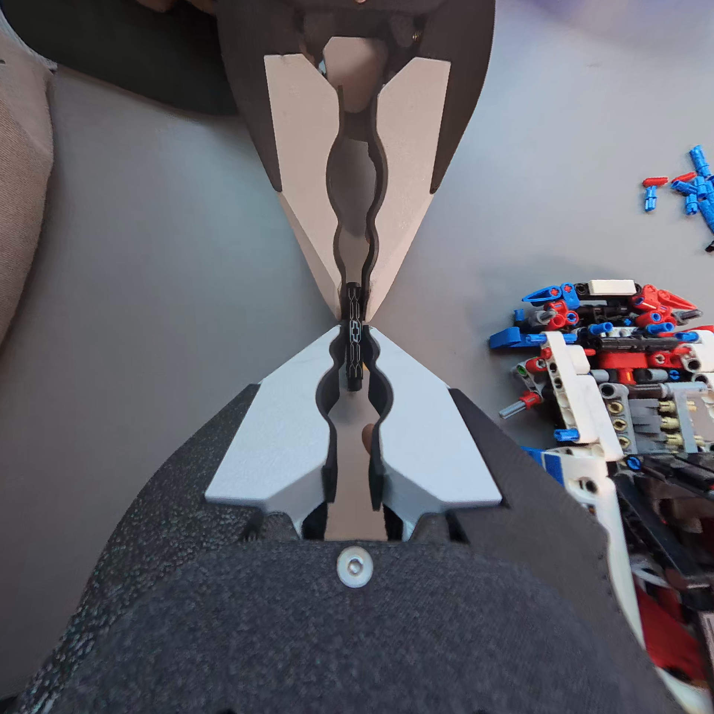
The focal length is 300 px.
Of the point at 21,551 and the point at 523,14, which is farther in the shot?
the point at 523,14

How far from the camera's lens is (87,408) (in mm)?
162

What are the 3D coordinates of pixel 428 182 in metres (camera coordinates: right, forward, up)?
(0.029, 0.121, 0.071)

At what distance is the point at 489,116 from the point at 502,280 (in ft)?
0.404

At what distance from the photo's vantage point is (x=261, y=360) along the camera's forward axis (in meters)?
0.172

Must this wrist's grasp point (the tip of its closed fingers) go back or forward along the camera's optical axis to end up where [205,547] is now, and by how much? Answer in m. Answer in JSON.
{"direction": "back", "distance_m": 0.097}

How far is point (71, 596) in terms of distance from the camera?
0.478ft

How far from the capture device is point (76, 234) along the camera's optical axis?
178 mm

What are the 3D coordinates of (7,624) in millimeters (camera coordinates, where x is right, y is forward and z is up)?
(-166, 142, -127)

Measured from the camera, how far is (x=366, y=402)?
0.171 m

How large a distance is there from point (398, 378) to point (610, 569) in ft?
0.383

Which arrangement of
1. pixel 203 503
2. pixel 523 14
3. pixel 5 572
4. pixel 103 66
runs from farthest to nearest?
1. pixel 523 14
2. pixel 103 66
3. pixel 5 572
4. pixel 203 503

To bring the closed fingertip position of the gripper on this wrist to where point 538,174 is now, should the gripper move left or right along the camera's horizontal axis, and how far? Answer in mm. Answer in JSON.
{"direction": "right", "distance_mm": 124}

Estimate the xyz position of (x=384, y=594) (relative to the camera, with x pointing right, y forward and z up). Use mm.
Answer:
(4, 46, -37)

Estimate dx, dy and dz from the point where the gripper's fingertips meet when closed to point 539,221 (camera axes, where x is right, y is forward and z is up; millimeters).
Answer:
(121, 46, 75)

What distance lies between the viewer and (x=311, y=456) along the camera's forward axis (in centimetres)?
7.2

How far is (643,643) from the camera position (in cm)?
11.3

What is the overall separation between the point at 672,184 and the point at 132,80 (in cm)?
36.5

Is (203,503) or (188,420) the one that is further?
(188,420)

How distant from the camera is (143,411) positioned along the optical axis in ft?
0.535

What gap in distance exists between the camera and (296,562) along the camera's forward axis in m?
0.050

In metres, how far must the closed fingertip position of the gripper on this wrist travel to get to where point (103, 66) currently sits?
0.236

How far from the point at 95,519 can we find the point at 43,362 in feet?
0.293

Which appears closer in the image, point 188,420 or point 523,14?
point 188,420

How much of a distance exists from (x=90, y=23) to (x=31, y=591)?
12.60 inches

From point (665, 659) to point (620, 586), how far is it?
0.026m

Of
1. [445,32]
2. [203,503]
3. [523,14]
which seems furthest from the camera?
[523,14]
